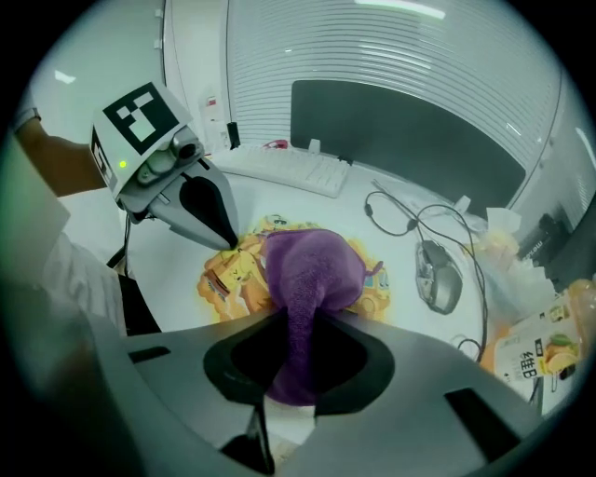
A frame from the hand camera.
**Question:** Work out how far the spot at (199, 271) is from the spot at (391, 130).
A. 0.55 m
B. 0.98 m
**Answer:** A

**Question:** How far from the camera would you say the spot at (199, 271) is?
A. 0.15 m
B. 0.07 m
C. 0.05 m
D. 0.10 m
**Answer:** A

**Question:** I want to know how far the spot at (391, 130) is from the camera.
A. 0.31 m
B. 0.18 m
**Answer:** A

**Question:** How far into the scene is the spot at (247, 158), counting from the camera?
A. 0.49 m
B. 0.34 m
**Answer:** B

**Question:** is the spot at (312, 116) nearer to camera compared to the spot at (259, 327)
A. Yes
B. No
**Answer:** B

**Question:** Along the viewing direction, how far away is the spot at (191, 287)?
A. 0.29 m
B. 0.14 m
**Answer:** B

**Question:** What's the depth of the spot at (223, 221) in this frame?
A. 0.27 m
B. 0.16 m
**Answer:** B

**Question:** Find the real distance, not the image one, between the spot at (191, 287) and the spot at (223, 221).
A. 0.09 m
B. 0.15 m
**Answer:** A

